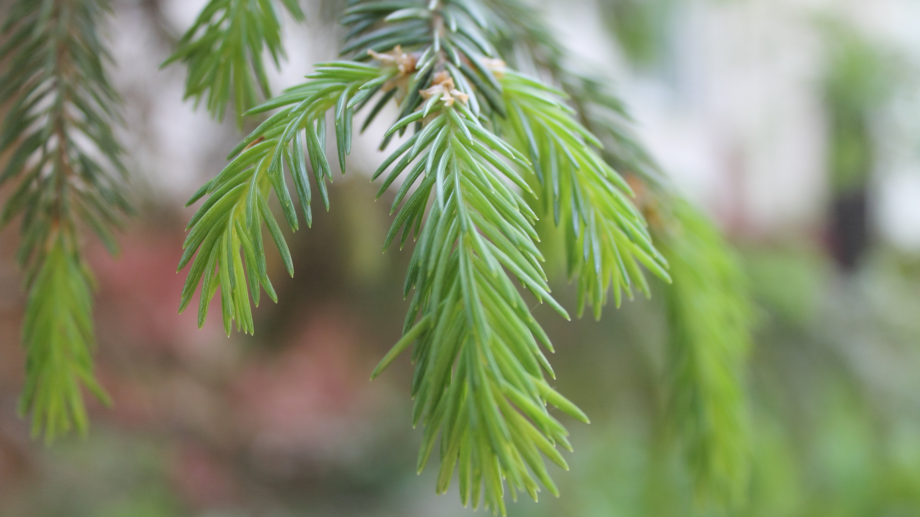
Would you mind estimating how wide the spruce branch at pixel (475, 312) is? Measure in centimeters. Answer: Around 2.9 cm.
depth of the spruce branch at pixel (475, 312)
Measure in centimeters. Answer: Around 11.9 cm.
What's the physical length of the spruce branch at pixel (475, 312)? Measure in centimeters. Answer: Around 8.5 cm.
